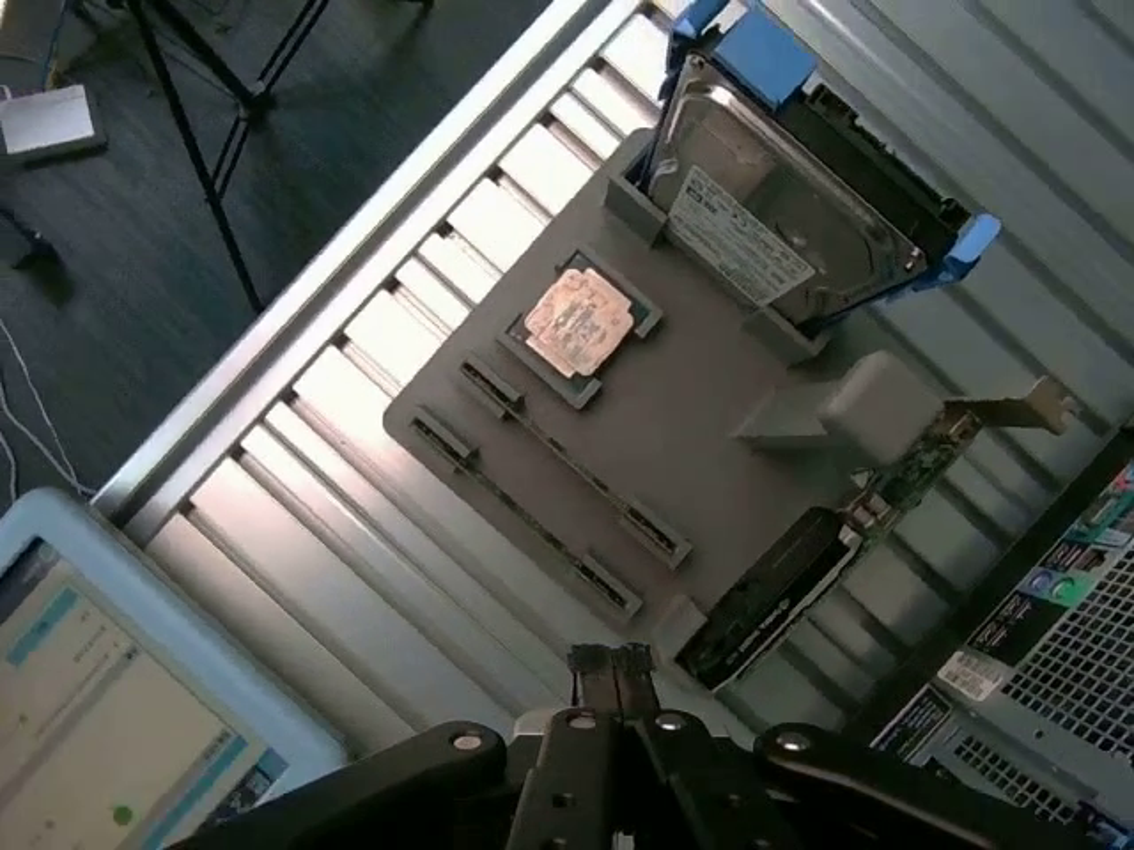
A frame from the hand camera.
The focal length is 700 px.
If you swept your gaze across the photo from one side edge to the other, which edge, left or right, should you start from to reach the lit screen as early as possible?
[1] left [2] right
1
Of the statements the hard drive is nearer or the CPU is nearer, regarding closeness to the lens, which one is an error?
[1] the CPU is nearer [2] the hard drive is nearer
1
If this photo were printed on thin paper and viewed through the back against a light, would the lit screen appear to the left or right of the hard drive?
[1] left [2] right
2
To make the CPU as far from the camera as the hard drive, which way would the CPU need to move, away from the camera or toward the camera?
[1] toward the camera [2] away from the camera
1
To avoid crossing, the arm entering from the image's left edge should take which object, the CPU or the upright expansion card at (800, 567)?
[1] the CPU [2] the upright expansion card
1
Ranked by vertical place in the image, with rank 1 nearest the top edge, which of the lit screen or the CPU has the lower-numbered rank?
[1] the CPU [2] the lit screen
1
